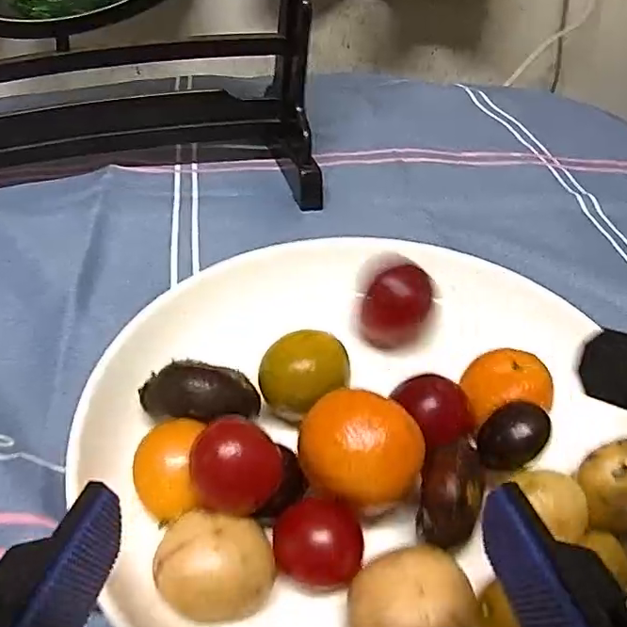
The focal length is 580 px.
**Question:** Nudge the red tomato at (233,461) a little leftward in the picture: are the orange fruit at (359,441) and the red tomato at (233,461) then further apart or closer together?
**Answer:** further apart

**Question:** If a cloth is pulled across the picture starting from the right edge, which gets covered first: the red tomato at (233,461) or the orange fruit at (359,441)?
**Answer:** the orange fruit

